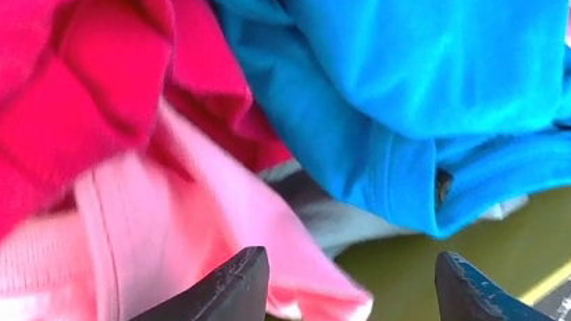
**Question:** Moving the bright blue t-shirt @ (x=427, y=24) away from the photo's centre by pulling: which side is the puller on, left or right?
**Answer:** Right

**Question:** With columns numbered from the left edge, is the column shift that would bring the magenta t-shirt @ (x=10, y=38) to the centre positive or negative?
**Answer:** Positive

